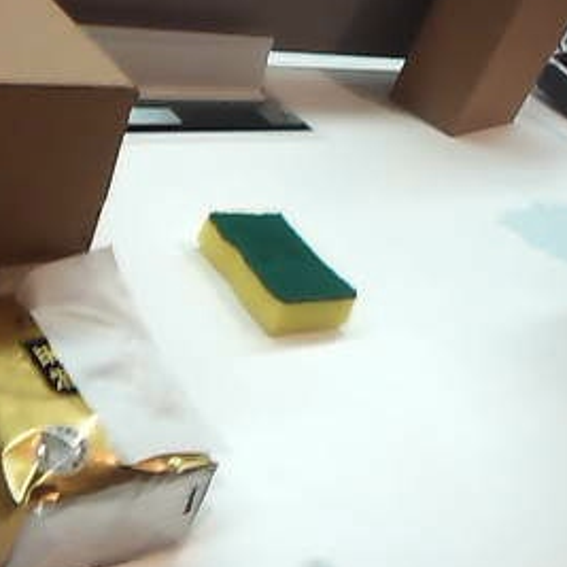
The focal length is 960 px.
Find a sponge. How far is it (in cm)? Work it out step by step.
Location: (291, 294)
Endpoints: (216, 213), (327, 327)
Size in pixels = sqrt((327 - 216)^2 + (327 - 213)^2) = 159 px
Physical size: about 11.3 cm
Distance = focal length * physical size / size in pixels = 960 * 11.3 / 159 = 68.2 cm
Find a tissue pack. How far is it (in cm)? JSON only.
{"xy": [52, 508], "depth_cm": 39.0}
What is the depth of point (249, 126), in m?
0.93
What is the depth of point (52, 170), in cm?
46.9
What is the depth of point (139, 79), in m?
0.93
